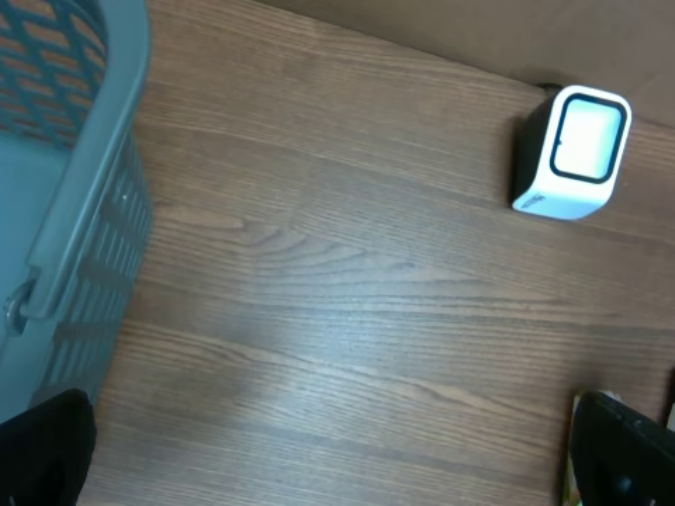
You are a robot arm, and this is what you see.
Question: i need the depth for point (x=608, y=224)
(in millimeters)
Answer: 548 millimetres

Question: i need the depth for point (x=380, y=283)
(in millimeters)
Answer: 484 millimetres

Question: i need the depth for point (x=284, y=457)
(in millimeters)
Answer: 436 millimetres

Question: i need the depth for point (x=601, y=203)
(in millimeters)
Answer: 481 millimetres

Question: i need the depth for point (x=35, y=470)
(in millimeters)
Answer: 77 millimetres

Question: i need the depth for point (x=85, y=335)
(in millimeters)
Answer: 296 millimetres

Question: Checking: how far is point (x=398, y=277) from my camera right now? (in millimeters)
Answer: 489 millimetres

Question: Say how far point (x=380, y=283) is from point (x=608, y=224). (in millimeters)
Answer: 292 millimetres

